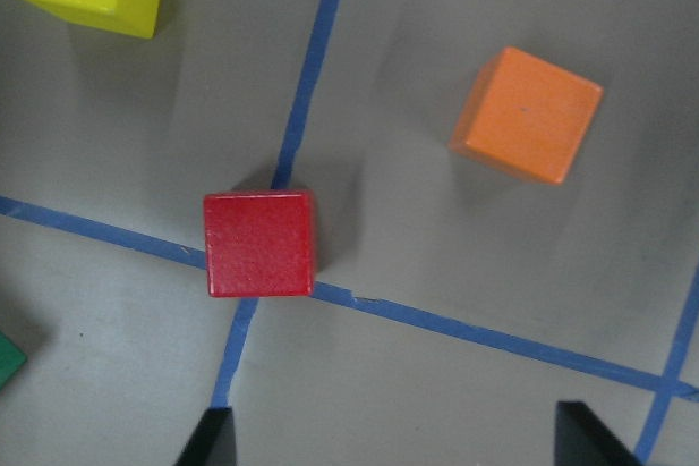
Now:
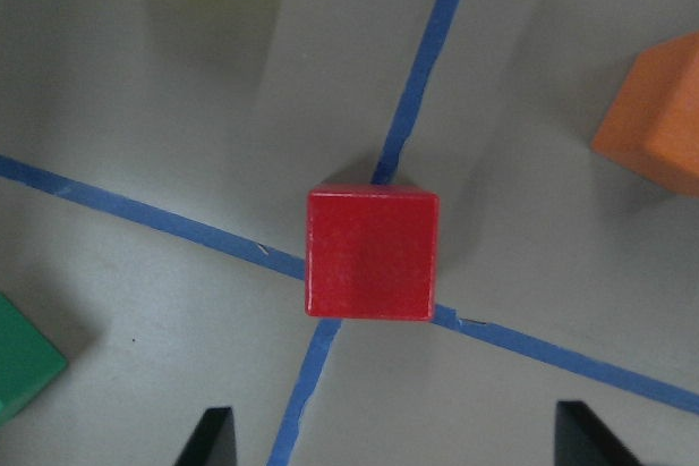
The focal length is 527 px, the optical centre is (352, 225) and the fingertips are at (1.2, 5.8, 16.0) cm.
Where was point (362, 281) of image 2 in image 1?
[252, 265]
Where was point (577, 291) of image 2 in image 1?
[449, 268]
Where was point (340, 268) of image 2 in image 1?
[234, 256]
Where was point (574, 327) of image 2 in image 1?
[450, 298]
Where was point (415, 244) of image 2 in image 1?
[293, 233]
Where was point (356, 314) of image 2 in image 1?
[250, 293]
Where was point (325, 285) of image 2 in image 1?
[223, 271]
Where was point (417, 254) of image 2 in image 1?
[295, 241]
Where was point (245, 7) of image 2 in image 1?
[155, 51]
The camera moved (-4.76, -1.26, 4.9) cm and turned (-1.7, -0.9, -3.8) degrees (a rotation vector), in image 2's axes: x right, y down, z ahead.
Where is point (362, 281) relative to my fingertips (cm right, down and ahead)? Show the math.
Match in image 1: (252, 265)
Lens distortion: small
Without the rotation = (252, 265) rotated by (1.7, 0.9, 3.8) degrees = (259, 243)
Disparity in x = 259 - 362 = -103 px
Pixels from centre = 259 - 352 = -93 px
Depth = (focal length * move right - pixels from centre * move ahead) / disparity = (527 * (-4.76) - (-93) * 4.9) / (-103) = (-2508.52 - (-455.7)) / (-103) = -2052.82 / (-103) = 19.9 cm
Right of the camera = (x - centre x) * depth / focal length = (362 - 352) * 19.9 / 527 = 0.4 cm
Down from the camera = (y - centre y) * depth / focal length = (281 - 225) * 19.9 / 527 = 2.1 cm
From the fingertips = (right, down, depth) - fingertips = (0.4, 2.1, 19.9) - (1.2, 5.8, 16.0) = (-0.8, -3.7, 3.9) cm
Between the fingers? no
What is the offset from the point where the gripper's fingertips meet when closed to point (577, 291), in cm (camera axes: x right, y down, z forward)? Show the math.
Match in image 1: (449, 268)
Lens distortion: small
Without the rotation = (449, 268) rotated by (1.7, 0.9, 3.8) degrees = (455, 259)
Disparity in x = 455 - 577 = -122 px
Pixels from centre = 455 - 352 = 103 px
Depth = (focal length * move right - pixels from centre * move ahead) / disparity = (527 * (-4.76) - 103 * 4.9) / (-122) = (-2508.52 - 504.7) / (-122) = -3013.22 / (-122) = 24.7 cm
Right of the camera = (x - centre x) * depth / focal length = (577 - 352) * 24.7 / 527 = 10.5 cm
Down from the camera = (y - centre y) * depth / focal length = (291 - 225) * 24.7 / 527 = 3.1 cm
From the fingertips = (right, down, depth) - fingertips = (10.5, 3.1, 24.7) - (1.2, 5.8, 16.0) = (9.3, -2.7, 8.7) cm
Between the fingers? no
